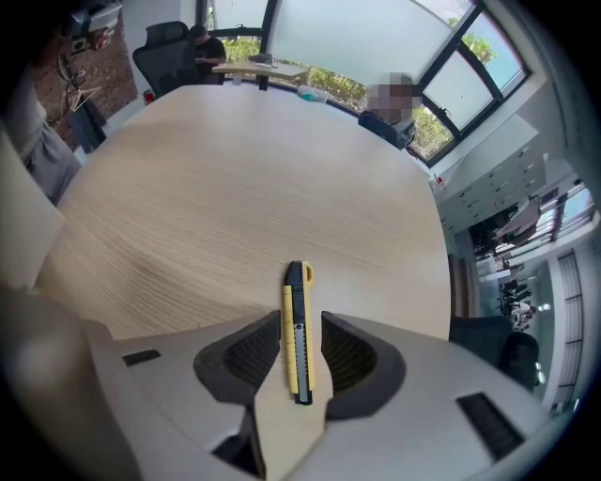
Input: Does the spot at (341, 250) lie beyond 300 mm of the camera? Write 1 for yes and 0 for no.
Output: 0
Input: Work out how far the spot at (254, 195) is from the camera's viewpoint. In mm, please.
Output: about 154 mm
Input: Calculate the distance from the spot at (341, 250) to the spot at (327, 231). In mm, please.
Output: about 27 mm
